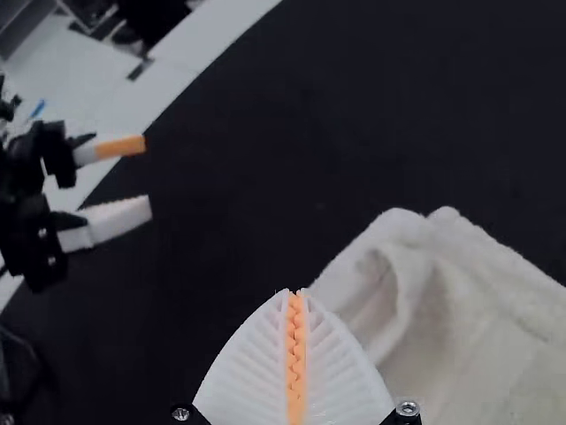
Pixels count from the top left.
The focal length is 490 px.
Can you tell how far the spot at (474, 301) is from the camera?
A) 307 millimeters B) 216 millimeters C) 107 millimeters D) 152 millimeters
B
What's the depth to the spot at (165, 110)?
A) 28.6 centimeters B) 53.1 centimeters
B
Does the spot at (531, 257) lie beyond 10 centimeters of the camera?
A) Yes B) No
A
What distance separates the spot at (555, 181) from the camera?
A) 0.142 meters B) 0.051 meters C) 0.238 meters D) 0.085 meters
C
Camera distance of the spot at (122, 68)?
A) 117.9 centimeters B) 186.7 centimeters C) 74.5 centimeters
C
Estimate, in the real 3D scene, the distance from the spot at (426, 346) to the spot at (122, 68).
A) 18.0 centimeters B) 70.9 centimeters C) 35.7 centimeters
B
